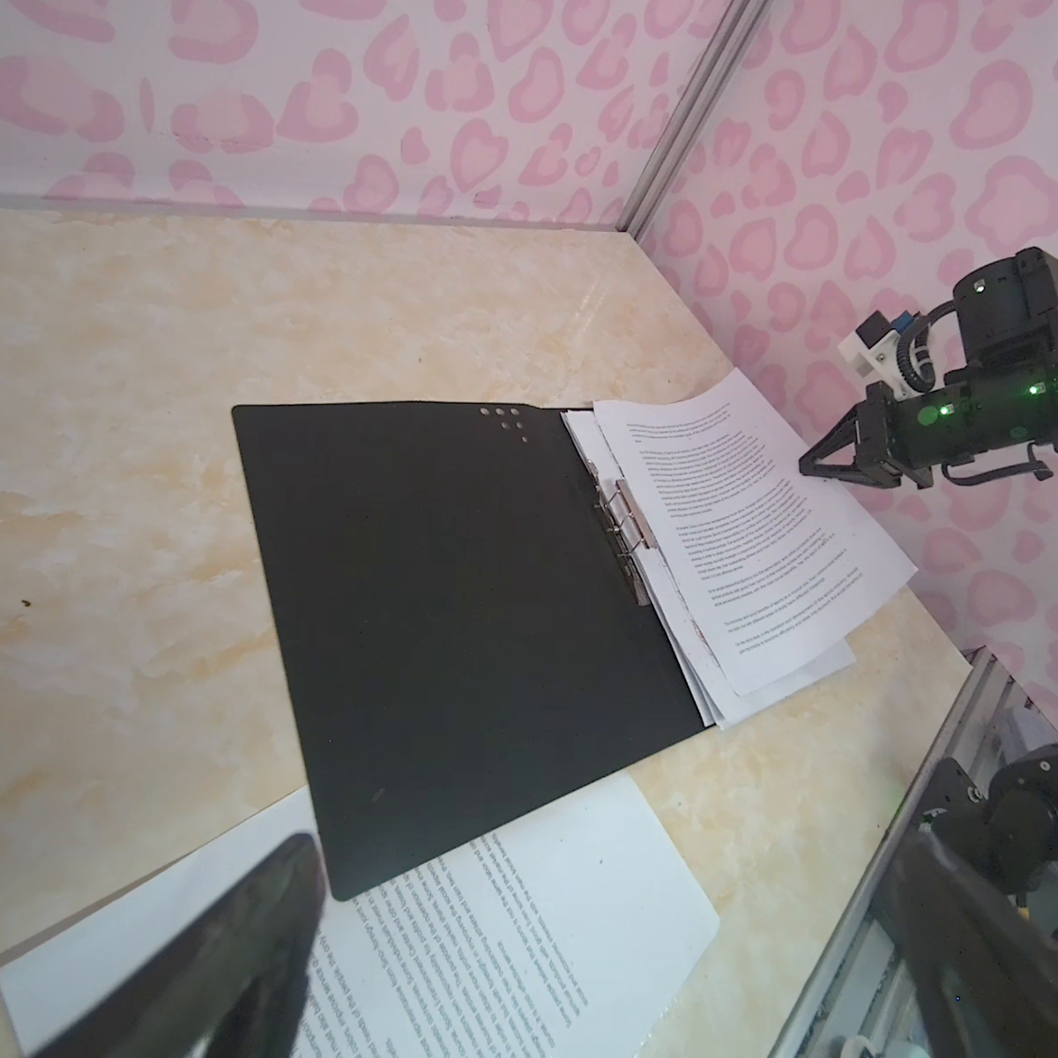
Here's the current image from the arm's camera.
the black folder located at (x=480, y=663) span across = 26 centimetres
